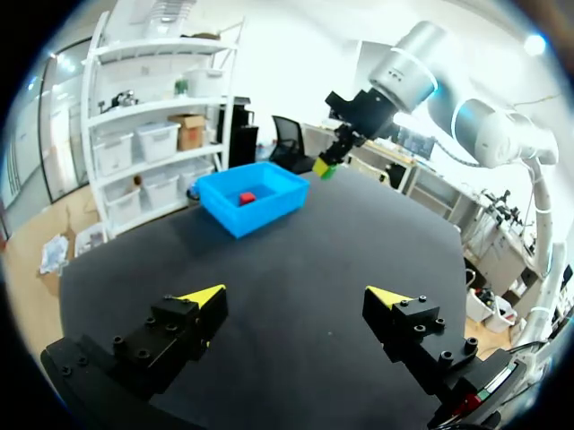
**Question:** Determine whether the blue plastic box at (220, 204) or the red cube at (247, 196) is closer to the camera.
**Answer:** blue plastic box

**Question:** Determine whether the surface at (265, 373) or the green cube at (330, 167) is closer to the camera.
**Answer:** surface at (265, 373)

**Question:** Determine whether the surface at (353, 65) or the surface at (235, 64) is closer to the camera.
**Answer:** surface at (235, 64)

